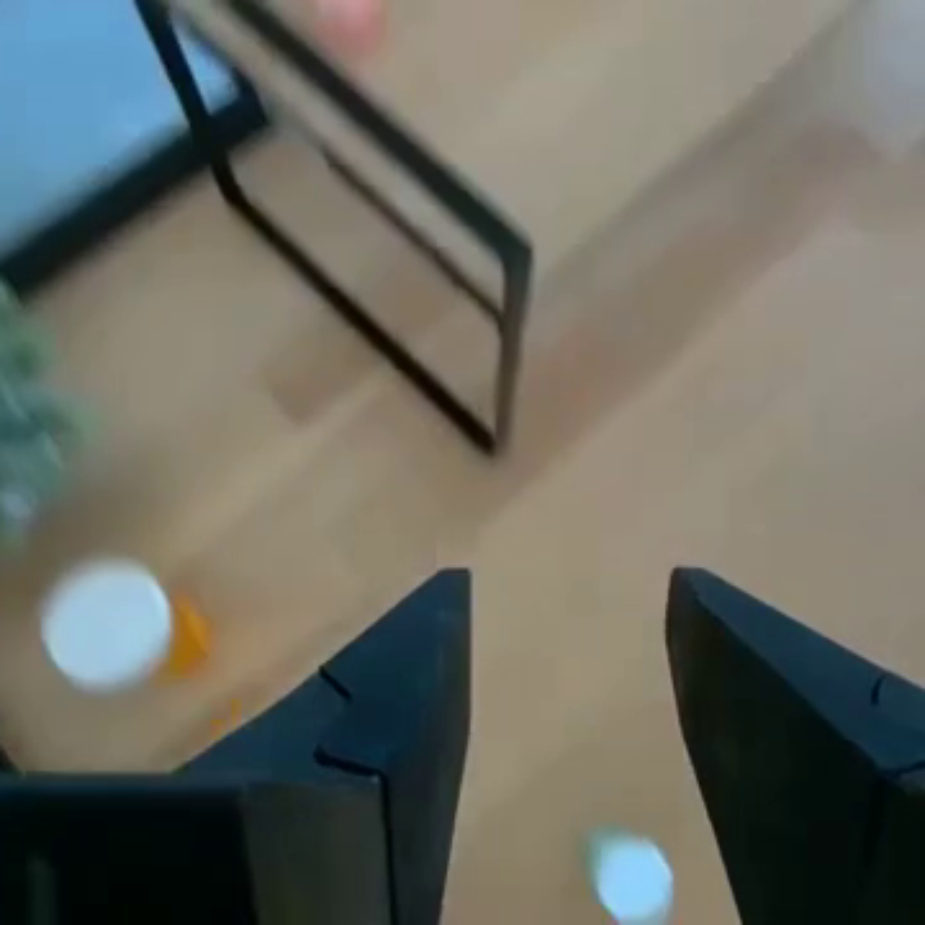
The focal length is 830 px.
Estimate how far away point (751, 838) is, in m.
0.076
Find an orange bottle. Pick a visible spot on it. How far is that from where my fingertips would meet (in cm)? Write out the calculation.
Where the fingertips would meet: pixel (561, 616), depth ≈ 11.0 cm
Orange bottle: pixel (116, 630), depth ≈ 30.5 cm
Forward = object depth - fingertip depth = 30.5 - 11.0 = 19.5 cm
Right of the fingertips ≈ -14.5 cm
Down from the fingertips ≈ 4.0 cm
Straight-line distance = sqrt(forward^2 + right^2 + down^2) = sqrt(19.5^2 + (-14.5)^2 + 4.0^2) = 24.6 cm
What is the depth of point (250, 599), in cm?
37.9
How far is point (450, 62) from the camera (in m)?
0.285
